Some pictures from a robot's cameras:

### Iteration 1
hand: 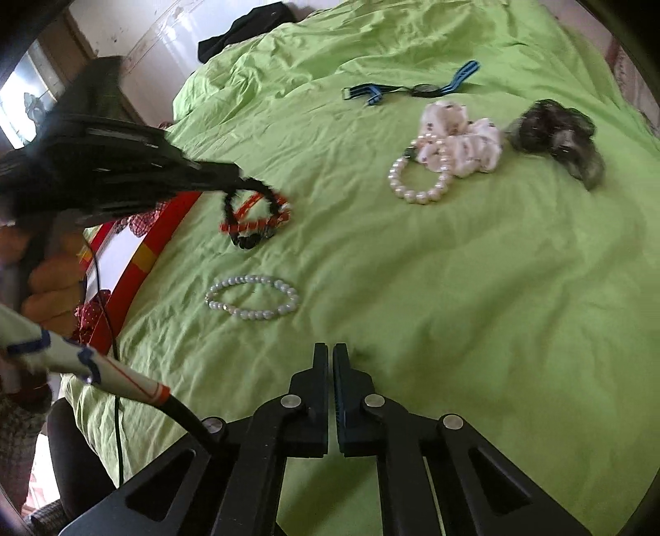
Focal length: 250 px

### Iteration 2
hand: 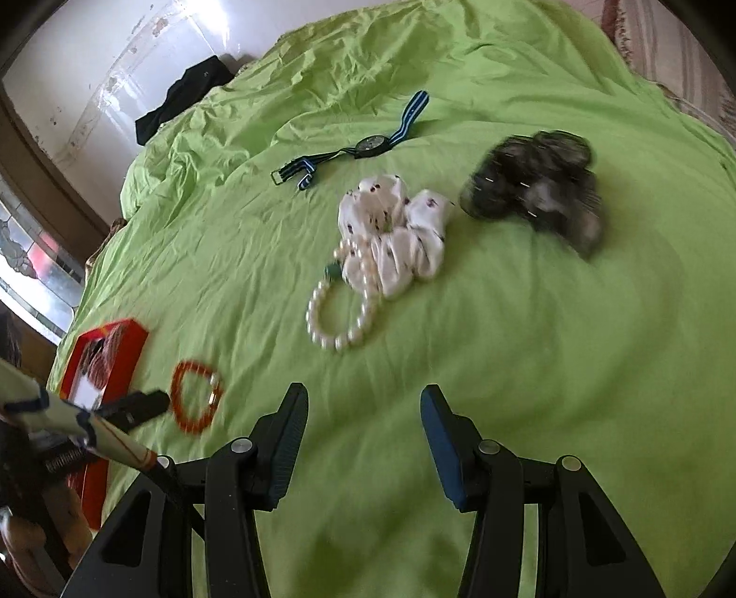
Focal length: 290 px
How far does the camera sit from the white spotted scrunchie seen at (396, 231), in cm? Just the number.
17.3

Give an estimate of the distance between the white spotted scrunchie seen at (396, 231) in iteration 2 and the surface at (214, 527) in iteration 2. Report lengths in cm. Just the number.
16.8

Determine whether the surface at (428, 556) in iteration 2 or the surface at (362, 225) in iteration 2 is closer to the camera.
surface at (428, 556) in iteration 2

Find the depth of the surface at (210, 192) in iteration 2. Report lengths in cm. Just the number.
45.1

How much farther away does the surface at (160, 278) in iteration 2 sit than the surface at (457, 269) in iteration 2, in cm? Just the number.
17.0

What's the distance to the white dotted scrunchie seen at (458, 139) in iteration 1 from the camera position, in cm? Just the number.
16.0

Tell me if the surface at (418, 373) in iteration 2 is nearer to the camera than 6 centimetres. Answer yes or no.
No

